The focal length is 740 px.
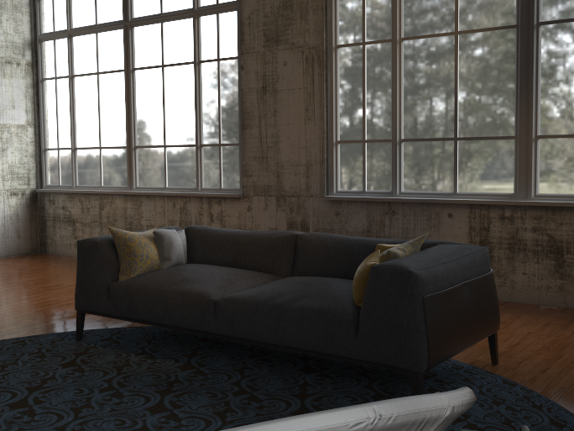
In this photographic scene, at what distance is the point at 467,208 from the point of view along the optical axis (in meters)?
7.46

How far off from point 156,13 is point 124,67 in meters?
0.86

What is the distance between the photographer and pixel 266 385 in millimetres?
4714

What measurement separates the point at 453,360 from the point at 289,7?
4677 millimetres

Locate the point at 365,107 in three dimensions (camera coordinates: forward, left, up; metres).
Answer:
(8.03, -0.83, 1.15)

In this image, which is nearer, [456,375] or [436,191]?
[456,375]

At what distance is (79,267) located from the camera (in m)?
5.70

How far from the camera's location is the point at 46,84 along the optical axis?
10817 mm

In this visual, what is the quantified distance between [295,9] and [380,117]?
1585 millimetres

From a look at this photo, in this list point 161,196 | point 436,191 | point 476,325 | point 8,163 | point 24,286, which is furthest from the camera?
point 8,163

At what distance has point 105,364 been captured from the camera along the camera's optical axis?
5.17 meters

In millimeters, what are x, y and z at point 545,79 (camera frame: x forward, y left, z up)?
(7035, -2378, 1254)

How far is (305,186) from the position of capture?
8444 millimetres

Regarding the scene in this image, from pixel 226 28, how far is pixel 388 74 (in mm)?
2223

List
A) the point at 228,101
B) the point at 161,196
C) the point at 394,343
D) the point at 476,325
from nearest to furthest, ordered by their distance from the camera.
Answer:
the point at 394,343, the point at 476,325, the point at 228,101, the point at 161,196

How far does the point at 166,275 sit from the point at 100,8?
5887 mm

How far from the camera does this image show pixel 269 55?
28.1 ft

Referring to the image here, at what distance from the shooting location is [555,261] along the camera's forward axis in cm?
705

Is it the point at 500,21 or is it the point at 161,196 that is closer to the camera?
the point at 500,21

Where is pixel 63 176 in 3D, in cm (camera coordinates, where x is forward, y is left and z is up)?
(1077, 330, 58)

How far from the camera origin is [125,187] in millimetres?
10072

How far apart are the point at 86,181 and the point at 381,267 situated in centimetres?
718
